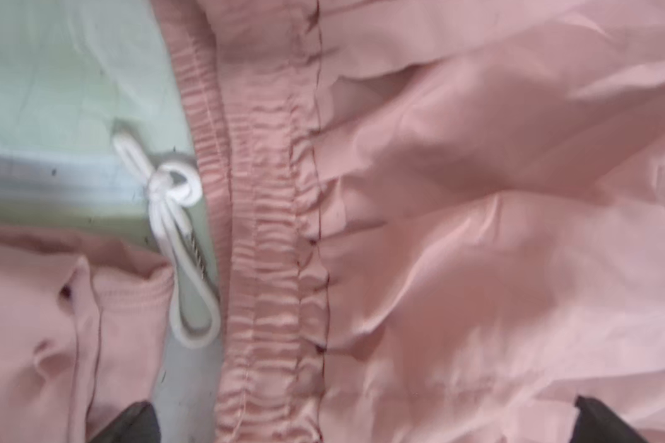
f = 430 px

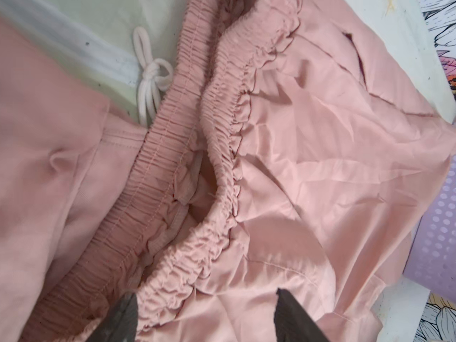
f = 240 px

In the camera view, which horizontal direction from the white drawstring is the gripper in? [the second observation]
right
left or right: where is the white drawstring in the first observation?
left
